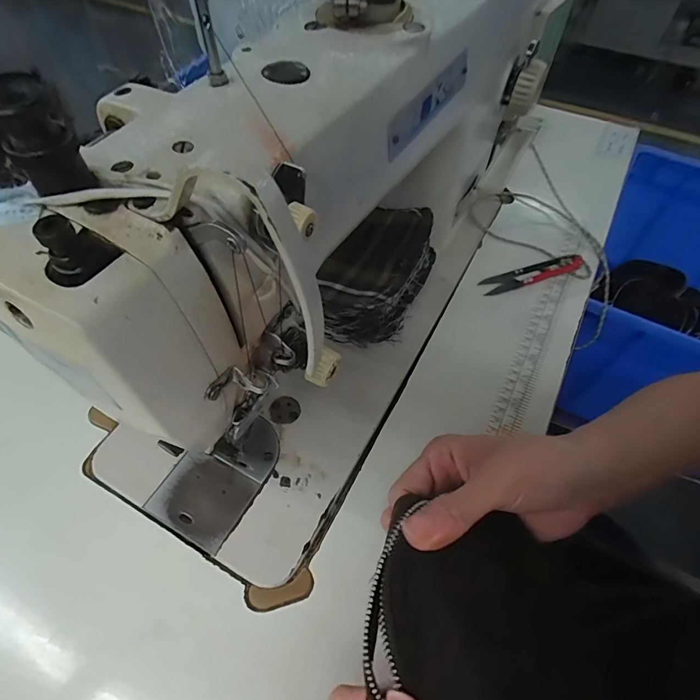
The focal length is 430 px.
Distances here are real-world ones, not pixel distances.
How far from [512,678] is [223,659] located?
0.782 feet

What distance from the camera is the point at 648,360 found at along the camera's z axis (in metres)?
0.490

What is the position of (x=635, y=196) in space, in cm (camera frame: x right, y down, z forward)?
(43.9, -23.5, 68.2)

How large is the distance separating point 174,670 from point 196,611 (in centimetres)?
4.4

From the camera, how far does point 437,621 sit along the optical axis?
1.009 feet

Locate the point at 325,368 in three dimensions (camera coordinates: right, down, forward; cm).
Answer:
(-1.2, 1.0, 21.2)

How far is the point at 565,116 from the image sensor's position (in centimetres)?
62.6

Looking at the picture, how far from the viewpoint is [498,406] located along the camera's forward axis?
1.141 ft

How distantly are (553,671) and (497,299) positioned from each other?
0.293 m

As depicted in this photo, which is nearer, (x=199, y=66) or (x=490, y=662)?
(x=490, y=662)

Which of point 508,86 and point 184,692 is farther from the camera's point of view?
point 508,86

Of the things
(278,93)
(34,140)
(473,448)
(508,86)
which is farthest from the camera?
(508,86)

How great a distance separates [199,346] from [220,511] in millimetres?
181

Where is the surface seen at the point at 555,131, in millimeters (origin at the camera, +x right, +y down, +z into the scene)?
(279, -297, 601)

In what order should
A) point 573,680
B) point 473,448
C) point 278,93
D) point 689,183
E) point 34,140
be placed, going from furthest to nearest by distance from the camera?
point 689,183 → point 573,680 → point 473,448 → point 278,93 → point 34,140

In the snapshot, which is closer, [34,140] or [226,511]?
[34,140]

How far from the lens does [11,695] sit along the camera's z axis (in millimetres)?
283

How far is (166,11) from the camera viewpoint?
453mm

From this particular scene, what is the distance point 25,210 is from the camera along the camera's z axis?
135 mm

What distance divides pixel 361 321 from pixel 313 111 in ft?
0.579

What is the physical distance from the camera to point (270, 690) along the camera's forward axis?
35.4 centimetres

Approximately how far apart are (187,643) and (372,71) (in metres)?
0.439

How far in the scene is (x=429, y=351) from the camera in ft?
1.439
